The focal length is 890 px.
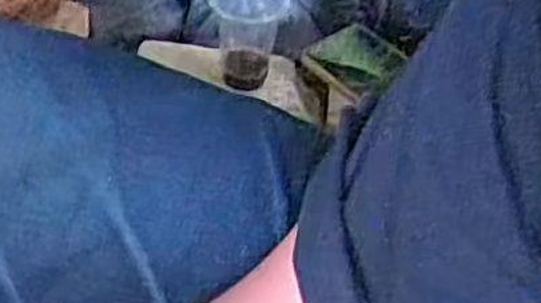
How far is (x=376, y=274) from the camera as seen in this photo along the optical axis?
302 mm

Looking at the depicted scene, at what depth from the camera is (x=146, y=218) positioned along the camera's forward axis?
386 mm

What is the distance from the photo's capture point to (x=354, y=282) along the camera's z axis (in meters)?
0.30

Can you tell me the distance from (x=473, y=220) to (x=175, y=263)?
150 millimetres

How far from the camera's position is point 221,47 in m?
0.90

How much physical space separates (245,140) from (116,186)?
68 millimetres

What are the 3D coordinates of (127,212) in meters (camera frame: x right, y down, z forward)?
(-0.062, 0.027, 0.383)

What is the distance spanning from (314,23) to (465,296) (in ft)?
2.40

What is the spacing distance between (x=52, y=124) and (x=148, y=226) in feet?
0.20

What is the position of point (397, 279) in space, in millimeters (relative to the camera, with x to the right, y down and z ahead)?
(41, 42, 299)

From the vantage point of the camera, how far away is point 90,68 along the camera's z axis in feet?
1.33

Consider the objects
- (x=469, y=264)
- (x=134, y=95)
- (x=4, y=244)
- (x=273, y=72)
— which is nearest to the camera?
(x=469, y=264)

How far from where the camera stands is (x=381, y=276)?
30.1 centimetres

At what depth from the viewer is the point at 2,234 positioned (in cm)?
37.0

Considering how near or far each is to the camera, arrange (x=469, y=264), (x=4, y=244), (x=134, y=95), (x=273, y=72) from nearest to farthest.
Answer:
(x=469, y=264) < (x=4, y=244) < (x=134, y=95) < (x=273, y=72)

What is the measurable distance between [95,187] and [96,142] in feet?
0.07

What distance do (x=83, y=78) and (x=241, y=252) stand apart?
0.351ft

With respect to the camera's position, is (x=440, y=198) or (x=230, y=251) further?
(x=230, y=251)

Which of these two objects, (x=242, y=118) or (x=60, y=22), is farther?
(x=60, y=22)

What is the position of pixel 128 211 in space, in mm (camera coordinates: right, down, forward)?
(-62, 26, 384)

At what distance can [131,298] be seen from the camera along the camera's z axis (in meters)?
0.40

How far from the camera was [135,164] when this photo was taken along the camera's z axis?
389 millimetres

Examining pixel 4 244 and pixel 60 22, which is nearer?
pixel 4 244
